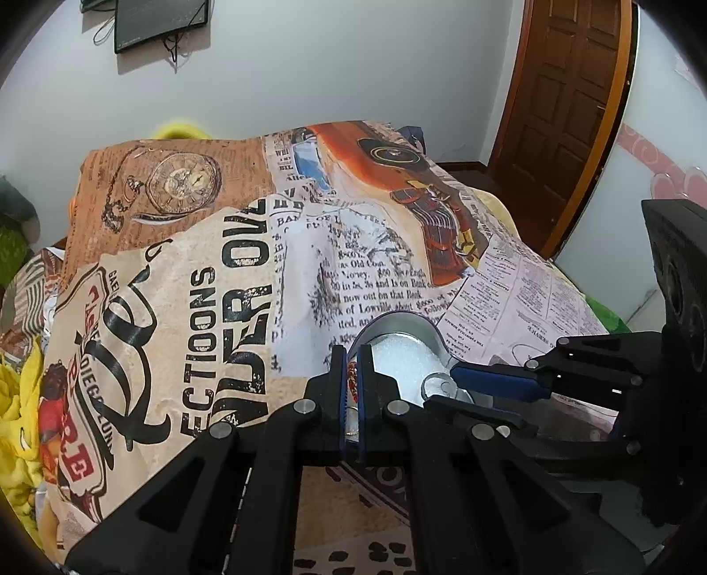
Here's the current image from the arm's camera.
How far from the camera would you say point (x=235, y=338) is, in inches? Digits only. 7.1
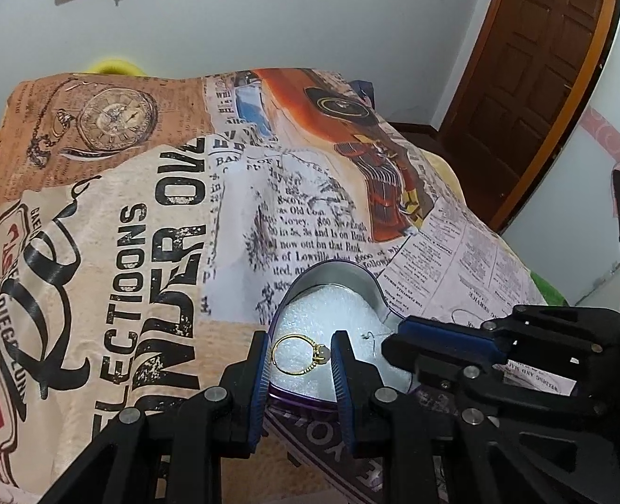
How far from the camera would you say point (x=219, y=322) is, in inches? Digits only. 6.4
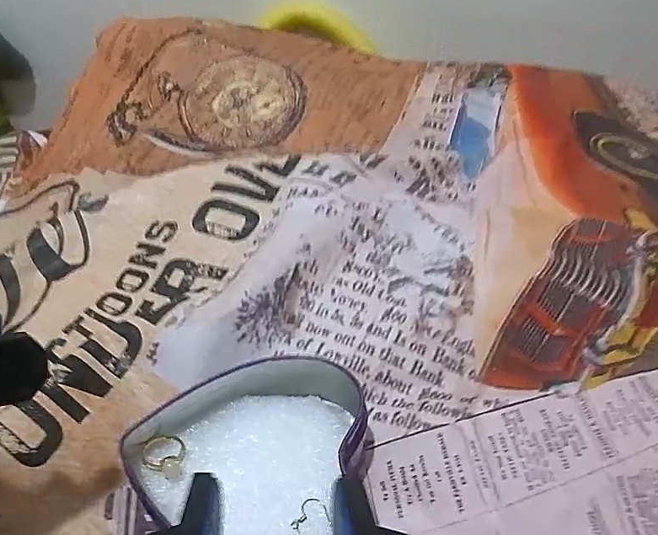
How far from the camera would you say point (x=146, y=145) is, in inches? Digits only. 18.6
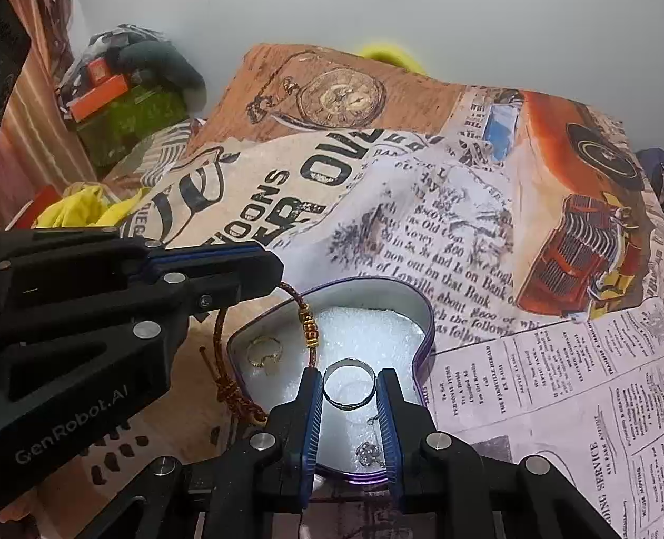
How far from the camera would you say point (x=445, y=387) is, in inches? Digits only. 6.0
